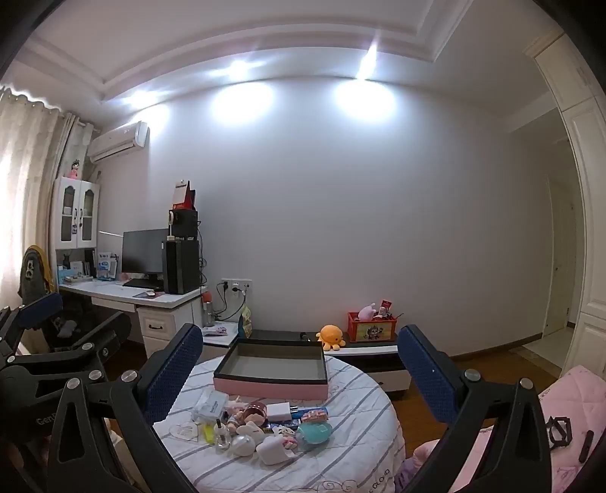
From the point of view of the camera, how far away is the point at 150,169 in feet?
5.73

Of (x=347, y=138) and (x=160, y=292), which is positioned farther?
(x=347, y=138)

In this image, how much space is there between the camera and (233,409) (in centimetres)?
39.0

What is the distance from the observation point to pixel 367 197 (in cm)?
167.6

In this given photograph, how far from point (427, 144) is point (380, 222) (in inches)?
34.21

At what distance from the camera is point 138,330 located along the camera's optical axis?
6.204 ft

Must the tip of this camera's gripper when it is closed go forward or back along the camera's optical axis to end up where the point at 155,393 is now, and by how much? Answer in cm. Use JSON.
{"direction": "back", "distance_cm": 6.2}

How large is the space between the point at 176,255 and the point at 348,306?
128.7 cm

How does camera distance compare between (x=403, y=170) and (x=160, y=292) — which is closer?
(x=160, y=292)

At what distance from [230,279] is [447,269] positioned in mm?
1770

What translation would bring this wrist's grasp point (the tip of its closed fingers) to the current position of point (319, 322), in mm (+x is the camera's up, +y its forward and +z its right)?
(-440, 1610, 163)

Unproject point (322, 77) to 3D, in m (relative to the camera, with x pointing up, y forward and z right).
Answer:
(1.646, 1.620, 0.217)

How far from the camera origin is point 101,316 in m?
1.88

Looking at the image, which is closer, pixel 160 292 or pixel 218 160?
pixel 160 292

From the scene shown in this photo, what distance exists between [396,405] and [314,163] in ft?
6.07

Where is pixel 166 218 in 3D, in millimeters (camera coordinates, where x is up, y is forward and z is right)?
(359, 1759, -1136)

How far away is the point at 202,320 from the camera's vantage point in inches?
63.98

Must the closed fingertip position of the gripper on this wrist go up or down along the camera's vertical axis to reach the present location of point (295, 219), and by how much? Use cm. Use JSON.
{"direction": "up", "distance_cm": 33.8}

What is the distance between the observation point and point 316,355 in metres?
0.71

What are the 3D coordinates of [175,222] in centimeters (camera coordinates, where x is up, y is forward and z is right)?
(26.6, 145.2, -84.9)

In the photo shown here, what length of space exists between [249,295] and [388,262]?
1.09 m

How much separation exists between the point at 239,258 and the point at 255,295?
30.1 centimetres

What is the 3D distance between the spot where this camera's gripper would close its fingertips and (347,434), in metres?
0.39

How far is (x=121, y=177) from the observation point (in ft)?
5.82

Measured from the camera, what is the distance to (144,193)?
1763mm
